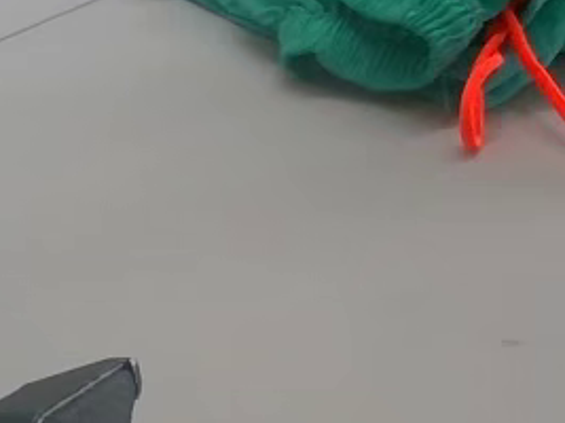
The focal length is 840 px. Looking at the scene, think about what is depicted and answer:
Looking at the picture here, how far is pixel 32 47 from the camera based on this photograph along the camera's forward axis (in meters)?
0.41

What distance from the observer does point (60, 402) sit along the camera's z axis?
0.259 feet

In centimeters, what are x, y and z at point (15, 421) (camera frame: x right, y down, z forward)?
(-2.4, 1.9, 7.4)

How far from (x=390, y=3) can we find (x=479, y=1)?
3.3cm

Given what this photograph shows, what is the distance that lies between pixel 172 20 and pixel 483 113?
18.3cm

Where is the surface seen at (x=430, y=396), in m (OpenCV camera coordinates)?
(0.035, 0.044, 0.194)

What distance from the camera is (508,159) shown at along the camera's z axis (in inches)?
12.00

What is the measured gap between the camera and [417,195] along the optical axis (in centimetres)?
28.1

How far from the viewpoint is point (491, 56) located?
318 mm

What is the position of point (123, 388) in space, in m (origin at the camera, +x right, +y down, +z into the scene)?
(-0.019, 0.021, 0.097)

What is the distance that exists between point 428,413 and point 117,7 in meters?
0.34

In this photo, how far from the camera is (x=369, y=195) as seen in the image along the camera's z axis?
281 mm

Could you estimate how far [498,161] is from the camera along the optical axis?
0.994 ft

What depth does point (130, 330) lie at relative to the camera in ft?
0.71

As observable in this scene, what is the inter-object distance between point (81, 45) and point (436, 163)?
197mm

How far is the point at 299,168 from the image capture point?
298mm
